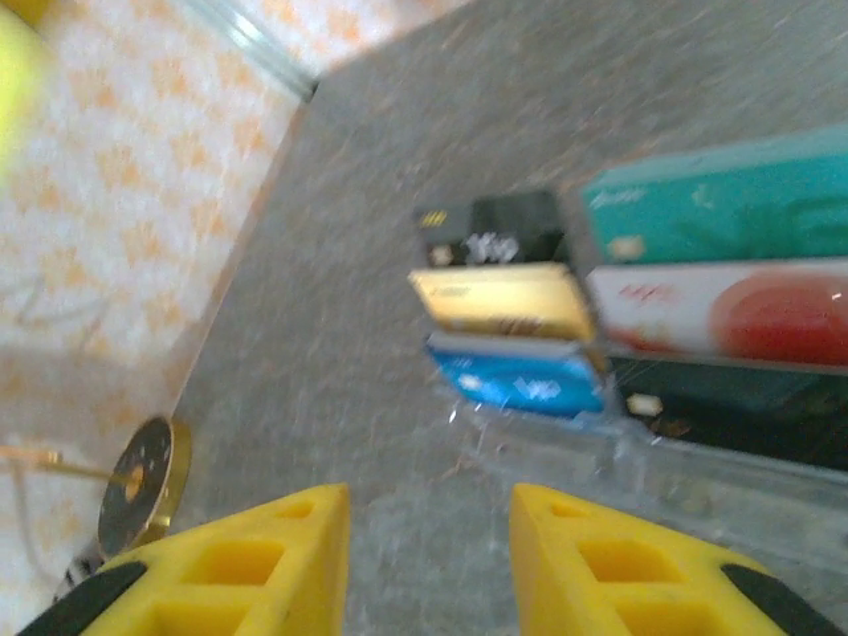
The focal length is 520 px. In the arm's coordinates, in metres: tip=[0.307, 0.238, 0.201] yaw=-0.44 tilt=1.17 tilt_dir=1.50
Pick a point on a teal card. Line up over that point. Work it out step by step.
Teal card: at (716, 199)
Where the gripper would land: (723, 587)
Offset right in the picture ≈ 0.056 m
Offset up in the picture ≈ 0.100 m
Picture right, in the arm's axes = (cos(yaw), sin(yaw)) = (cos(-0.44), sin(-0.44)) = (0.905, -0.426)
Picture up, in the arm's axes = (-sin(yaw), cos(yaw)) = (0.426, 0.905)
Move = offset right * picture right + offset up * picture up = 0.056 * (0.905, -0.426) + 0.100 * (0.426, 0.905) = (0.093, 0.067) m
Target = tip + move = (0.307, 0.238) + (0.093, 0.067) = (0.400, 0.305) m
Length of the move = sqrt(0.093^2 + 0.067^2) = 0.115 m
Already lined up (within 0.02 m)? 0.115 >= 0.02, so no
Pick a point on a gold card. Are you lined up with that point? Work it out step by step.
Gold card: at (504, 298)
Where the gripper would land: (723, 587)
Offset right in the picture ≈ -0.037 m
Offset up in the picture ≈ 0.114 m
Picture right, in the arm's axes = (cos(yaw), sin(yaw)) = (cos(-0.44), sin(-0.44)) = (0.905, -0.426)
Picture up, in the arm's axes = (-sin(yaw), cos(yaw)) = (0.426, 0.905)
Move = offset right * picture right + offset up * picture up = -0.037 * (0.905, -0.426) + 0.114 * (0.426, 0.905) = (0.015, 0.119) m
Target = tip + move = (0.307, 0.238) + (0.015, 0.119) = (0.322, 0.357) m
Length of the move = sqrt(0.015^2 + 0.119^2) = 0.120 m
Lined up (within 0.02 m)? 0.120 >= 0.02, so no
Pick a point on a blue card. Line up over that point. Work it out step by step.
Blue card: at (517, 378)
Where the gripper would land: (723, 587)
Offset right in the picture ≈ -0.050 m
Offset up in the picture ≈ 0.087 m
Picture right, in the arm's axes = (cos(yaw), sin(yaw)) = (cos(-0.44), sin(-0.44)) = (0.905, -0.426)
Picture up, in the arm's axes = (-sin(yaw), cos(yaw)) = (0.426, 0.905)
Move = offset right * picture right + offset up * picture up = -0.050 * (0.905, -0.426) + 0.087 * (0.426, 0.905) = (-0.008, 0.100) m
Target = tip + move = (0.307, 0.238) + (-0.008, 0.100) = (0.299, 0.338) m
Length of the move = sqrt((-0.008)^2 + 0.100^2) = 0.100 m
Already lined up (within 0.02 m)? 0.100 >= 0.02, so no
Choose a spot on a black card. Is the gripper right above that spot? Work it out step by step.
Black card: at (497, 228)
Where the gripper would land: (723, 587)
Offset right in the picture ≈ -0.029 m
Offset up in the picture ≈ 0.141 m
Picture right, in the arm's axes = (cos(yaw), sin(yaw)) = (cos(-0.44), sin(-0.44)) = (0.905, -0.426)
Picture up, in the arm's axes = (-sin(yaw), cos(yaw)) = (0.426, 0.905)
Move = offset right * picture right + offset up * picture up = -0.029 * (0.905, -0.426) + 0.141 * (0.426, 0.905) = (0.034, 0.140) m
Target = tip + move = (0.307, 0.238) + (0.034, 0.140) = (0.341, 0.378) m
Length of the move = sqrt(0.034^2 + 0.140^2) = 0.144 m
Lined up (within 0.02 m)? 0.144 >= 0.02, so no
